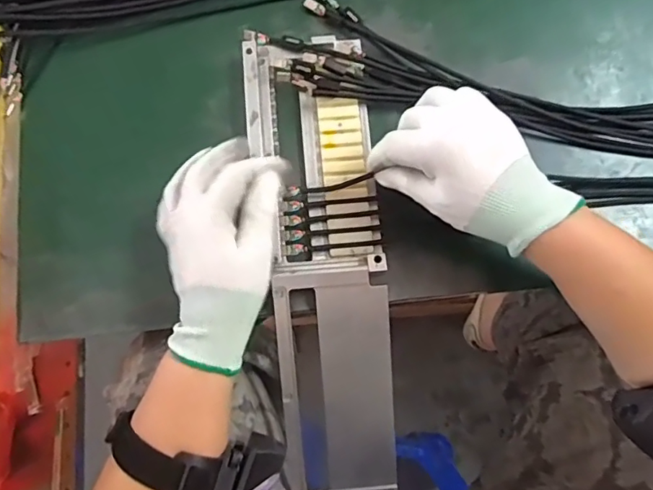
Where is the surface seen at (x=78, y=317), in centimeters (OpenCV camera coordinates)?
(-19.2, 5.6, 39.1)

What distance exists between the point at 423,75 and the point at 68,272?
329 mm

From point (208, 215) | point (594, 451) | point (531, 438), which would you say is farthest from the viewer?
point (531, 438)

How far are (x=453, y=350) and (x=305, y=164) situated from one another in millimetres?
817

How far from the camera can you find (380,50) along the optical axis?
1.438ft

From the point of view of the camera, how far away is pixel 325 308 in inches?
15.19

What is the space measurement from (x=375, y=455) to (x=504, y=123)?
27.6 centimetres

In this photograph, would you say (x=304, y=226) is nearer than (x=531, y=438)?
Yes

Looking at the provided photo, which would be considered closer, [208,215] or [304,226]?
[208,215]

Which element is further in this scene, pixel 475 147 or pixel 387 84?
pixel 387 84

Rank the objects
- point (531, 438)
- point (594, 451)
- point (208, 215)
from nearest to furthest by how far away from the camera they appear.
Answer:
1. point (208, 215)
2. point (594, 451)
3. point (531, 438)

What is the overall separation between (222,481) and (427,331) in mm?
853

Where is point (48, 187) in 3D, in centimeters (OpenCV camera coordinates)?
(-22.3, -4.6, 41.0)

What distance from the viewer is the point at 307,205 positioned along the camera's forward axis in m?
0.41

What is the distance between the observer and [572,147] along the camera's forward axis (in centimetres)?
41.8

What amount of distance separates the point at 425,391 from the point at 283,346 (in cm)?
83.3

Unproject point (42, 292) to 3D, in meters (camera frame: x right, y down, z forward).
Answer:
(-0.221, 0.037, 0.394)

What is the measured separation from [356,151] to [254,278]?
0.14 m

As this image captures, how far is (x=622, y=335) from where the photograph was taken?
1.111 feet

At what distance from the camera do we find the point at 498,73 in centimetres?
43.7

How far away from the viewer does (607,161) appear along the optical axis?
1.375 ft

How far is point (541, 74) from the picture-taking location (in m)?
0.44

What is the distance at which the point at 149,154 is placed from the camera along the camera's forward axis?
1.374 ft
